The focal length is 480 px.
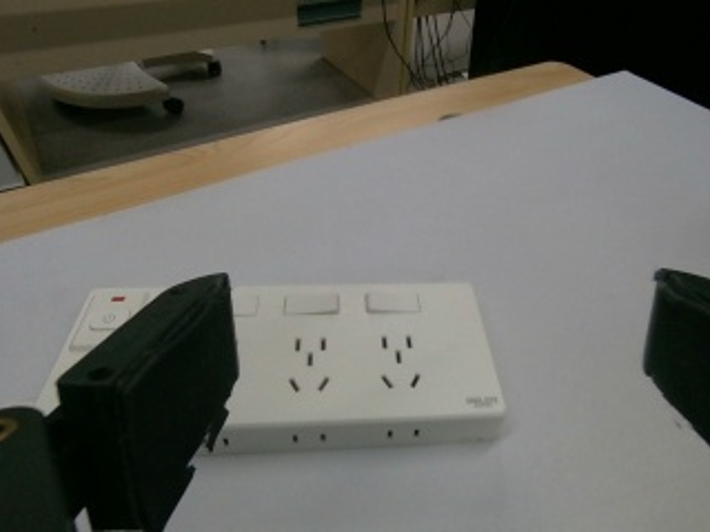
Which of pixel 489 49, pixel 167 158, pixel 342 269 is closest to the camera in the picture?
pixel 342 269

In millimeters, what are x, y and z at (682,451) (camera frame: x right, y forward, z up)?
(166, 231, -94)

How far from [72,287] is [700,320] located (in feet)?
1.076

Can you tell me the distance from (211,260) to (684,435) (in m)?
0.295

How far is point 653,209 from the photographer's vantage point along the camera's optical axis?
1.225ft

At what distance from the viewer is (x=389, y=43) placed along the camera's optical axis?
1.646 m

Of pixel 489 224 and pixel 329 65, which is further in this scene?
pixel 329 65

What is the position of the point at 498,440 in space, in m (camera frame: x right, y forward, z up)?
(0.072, 0.236, -0.087)

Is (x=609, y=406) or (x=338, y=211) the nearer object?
(x=609, y=406)

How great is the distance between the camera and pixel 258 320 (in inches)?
10.15

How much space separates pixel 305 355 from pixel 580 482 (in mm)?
146

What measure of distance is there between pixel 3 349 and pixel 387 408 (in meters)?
0.214

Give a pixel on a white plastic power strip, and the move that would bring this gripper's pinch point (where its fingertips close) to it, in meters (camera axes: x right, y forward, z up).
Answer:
(296,371), offset (-0.046, 0.123, -0.044)

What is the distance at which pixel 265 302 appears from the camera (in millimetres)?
266

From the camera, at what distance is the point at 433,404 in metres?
0.224

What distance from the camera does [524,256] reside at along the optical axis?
1.093ft

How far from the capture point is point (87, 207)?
397mm

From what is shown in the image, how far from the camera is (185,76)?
6.338 feet
